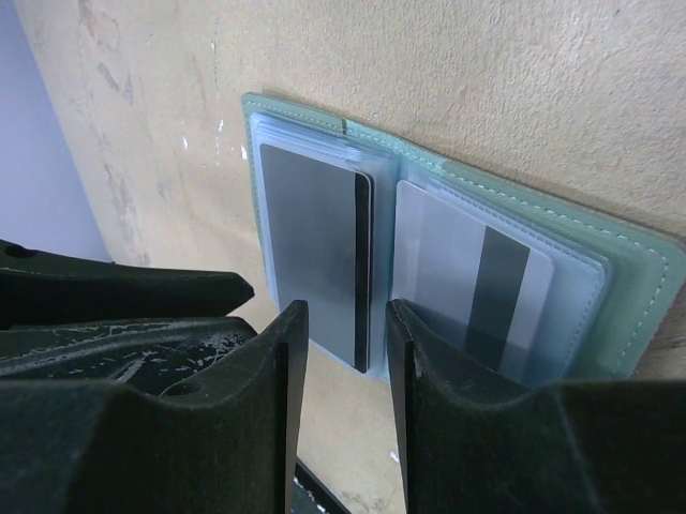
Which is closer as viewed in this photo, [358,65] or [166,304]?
[358,65]

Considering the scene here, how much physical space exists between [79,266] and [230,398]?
0.394 feet

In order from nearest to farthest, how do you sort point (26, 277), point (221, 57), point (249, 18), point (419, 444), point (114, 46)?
point (419, 444), point (26, 277), point (249, 18), point (221, 57), point (114, 46)

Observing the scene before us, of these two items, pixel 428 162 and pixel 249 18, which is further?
pixel 249 18

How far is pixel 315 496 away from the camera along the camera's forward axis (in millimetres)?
310

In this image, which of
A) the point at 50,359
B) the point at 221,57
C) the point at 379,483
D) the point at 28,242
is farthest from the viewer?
the point at 28,242

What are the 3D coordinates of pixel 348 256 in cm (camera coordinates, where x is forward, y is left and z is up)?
(14.4, 0.0, 0.2)

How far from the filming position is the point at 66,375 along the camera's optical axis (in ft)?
0.39

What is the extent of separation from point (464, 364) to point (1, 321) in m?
0.15

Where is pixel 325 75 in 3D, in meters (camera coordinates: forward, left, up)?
(0.141, 0.008, 0.063)

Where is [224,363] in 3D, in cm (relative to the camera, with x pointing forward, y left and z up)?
(9.0, 2.7, -2.2)

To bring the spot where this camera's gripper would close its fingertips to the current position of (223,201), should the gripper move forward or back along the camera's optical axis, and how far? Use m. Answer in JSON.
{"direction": "forward", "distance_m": 0.093}

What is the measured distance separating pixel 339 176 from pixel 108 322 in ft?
0.28

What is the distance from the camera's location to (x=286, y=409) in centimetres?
9.1

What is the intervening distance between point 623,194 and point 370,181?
0.212ft

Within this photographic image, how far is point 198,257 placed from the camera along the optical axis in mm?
313

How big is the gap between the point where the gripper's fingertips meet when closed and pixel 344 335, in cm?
2.1

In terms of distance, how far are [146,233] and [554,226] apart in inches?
15.76

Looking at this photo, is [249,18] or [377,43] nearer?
[377,43]

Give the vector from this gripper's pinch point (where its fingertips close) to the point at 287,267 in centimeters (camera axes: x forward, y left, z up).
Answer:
(2.6, 2.5, 1.4)

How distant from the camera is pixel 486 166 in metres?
0.11

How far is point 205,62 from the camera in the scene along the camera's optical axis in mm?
199

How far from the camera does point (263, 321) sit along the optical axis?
26.6 centimetres

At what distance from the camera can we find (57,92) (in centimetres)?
47.6

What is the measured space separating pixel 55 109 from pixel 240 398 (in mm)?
623

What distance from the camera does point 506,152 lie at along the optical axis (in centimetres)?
10.4

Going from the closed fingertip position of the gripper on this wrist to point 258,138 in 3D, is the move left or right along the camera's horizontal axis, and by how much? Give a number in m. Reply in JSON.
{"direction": "left", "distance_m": 0.032}
